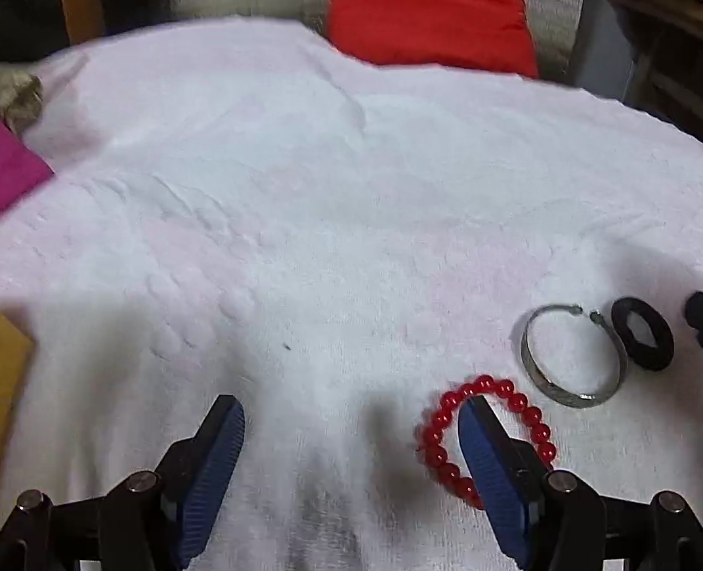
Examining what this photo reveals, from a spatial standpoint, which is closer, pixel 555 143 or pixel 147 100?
pixel 555 143

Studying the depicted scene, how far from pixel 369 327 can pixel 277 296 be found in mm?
53

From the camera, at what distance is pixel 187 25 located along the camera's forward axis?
0.484m

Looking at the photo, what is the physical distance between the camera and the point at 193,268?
22.7 centimetres

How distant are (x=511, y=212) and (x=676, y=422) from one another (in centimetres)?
17.3

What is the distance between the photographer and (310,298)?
21.5 cm

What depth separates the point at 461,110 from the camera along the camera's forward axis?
0.395m

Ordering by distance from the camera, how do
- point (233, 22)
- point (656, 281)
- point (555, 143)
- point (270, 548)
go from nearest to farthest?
point (270, 548) < point (656, 281) < point (555, 143) < point (233, 22)

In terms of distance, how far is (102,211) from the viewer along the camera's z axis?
269mm

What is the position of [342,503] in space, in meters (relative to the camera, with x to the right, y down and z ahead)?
(-0.003, 0.086, 0.143)

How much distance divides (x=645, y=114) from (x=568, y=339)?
1.919 ft

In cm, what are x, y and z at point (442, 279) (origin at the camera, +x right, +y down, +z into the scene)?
(5.0, -0.4, 22.1)

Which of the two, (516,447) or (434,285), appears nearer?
(516,447)

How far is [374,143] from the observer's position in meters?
0.336

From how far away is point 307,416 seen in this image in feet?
0.562

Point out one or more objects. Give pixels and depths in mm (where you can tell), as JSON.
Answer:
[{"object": "red bead bracelet", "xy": [530, 420]}, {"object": "silver open bangle", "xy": [575, 358]}, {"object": "red cushion", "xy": [428, 0], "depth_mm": 596}, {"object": "white-pink towel", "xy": [316, 216], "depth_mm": 259}, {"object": "black ring-shaped band", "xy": [642, 335]}]

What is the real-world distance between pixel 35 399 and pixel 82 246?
0.126 m

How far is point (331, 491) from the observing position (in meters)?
0.147
